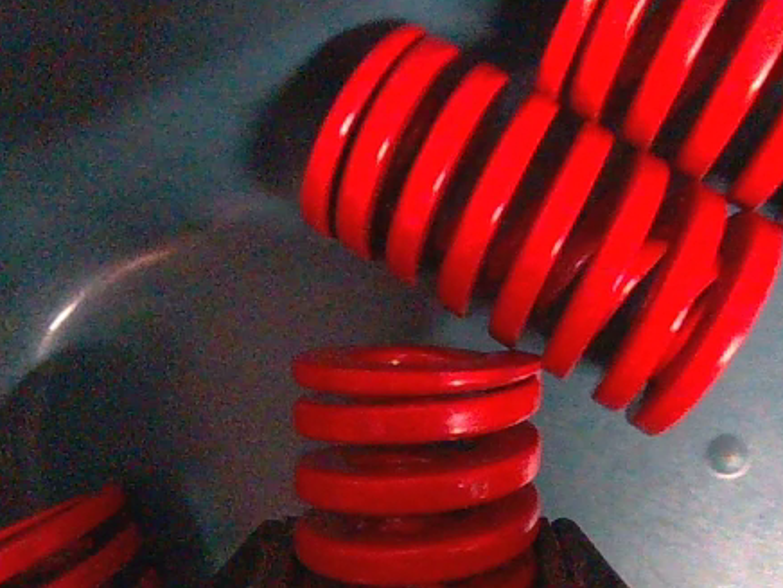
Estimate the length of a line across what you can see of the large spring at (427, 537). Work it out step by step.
Physical size ≈ 2.6 cm
Endpoints: (295, 537), (534, 537)
Size in the image = 534 − 295 = 239 px
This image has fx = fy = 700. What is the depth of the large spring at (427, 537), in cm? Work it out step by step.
Distance from the camera = focal length × physical size / size in the image = 700 × 2.6 / 239 = 7.6 cm
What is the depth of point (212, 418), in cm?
11.2
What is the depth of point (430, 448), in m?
0.077
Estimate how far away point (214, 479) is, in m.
0.112
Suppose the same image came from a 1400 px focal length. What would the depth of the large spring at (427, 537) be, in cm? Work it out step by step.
Distance from the camera = focal length × physical size / size in the image = 1400 × 2.6 / 239 = 15.2 cm
